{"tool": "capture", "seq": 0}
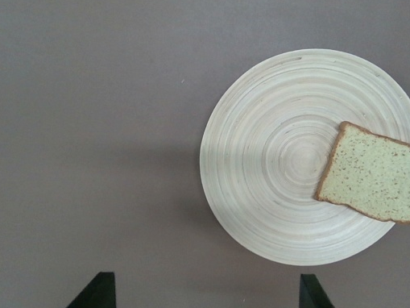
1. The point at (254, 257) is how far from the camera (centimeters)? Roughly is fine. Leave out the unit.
49
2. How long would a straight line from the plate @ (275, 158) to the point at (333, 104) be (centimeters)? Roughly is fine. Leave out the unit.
11
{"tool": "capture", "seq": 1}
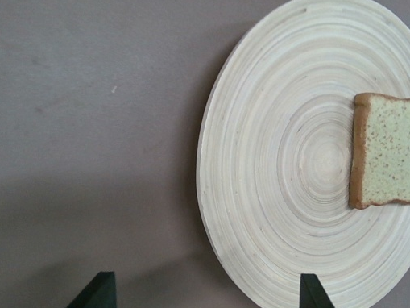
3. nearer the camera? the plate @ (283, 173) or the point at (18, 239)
point at (18, 239)
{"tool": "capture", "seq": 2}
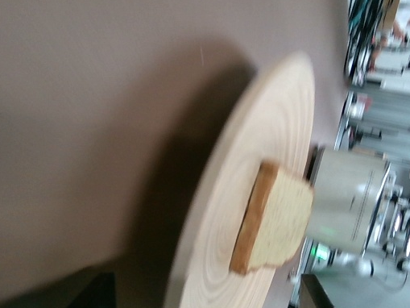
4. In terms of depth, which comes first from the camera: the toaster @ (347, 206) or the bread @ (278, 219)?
bread
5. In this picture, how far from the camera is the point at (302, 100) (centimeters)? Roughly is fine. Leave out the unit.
32
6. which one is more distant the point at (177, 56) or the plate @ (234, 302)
plate @ (234, 302)
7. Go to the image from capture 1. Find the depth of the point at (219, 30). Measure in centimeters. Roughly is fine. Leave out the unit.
26
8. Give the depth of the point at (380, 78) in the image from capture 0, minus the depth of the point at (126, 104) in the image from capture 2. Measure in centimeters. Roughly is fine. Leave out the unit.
23
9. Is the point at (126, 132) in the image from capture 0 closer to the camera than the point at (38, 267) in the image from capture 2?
No
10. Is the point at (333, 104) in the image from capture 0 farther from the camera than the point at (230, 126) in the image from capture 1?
Yes
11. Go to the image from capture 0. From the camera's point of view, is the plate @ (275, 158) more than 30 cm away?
Yes
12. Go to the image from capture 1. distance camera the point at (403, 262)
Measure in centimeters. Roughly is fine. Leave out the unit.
32
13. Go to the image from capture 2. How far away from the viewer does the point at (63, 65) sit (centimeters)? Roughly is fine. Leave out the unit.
11
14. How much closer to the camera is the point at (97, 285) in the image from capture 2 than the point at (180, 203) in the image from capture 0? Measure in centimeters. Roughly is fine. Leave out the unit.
34
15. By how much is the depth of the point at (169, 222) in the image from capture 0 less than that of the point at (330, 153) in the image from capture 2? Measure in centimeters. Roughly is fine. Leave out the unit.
29
